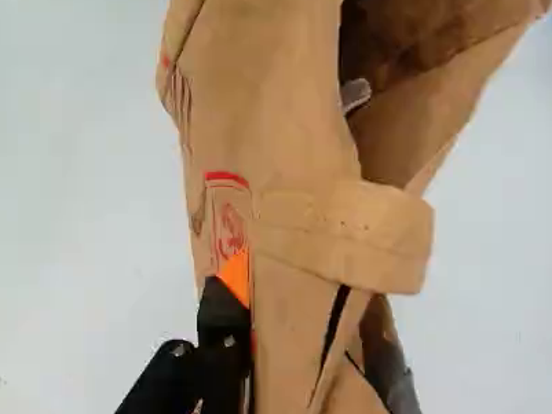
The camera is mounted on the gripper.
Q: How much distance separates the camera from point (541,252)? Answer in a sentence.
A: In this image, the depth of point (541,252) is roughly 917 millimetres.
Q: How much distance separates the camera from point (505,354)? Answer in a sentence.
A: In this image, the depth of point (505,354) is roughly 899 millimetres.
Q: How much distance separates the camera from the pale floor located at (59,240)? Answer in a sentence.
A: In this image, the depth of the pale floor located at (59,240) is roughly 1124 millimetres.
